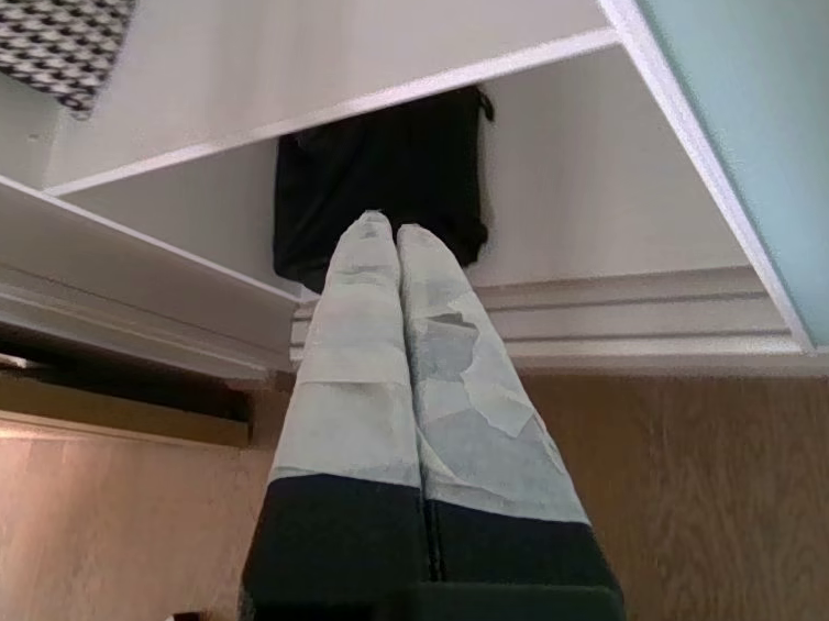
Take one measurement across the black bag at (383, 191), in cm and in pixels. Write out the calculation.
Physical size ≈ 30.7 cm
Edges: (274, 211), (478, 174)
Apparent size = √((478 - 274)² + (211 - 174)²) = 207 px
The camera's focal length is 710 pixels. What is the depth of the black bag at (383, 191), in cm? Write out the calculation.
Distance = focal length · physical size / apparent size = 710 · 30.7 / 207 = 105.3 cm
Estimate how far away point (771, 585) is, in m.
0.732
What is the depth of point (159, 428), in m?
1.051
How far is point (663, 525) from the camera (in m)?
0.805
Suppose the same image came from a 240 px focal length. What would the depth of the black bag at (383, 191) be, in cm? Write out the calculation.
Distance = focal length · physical size / apparent size = 240 · 30.7 / 207 = 35.6 cm
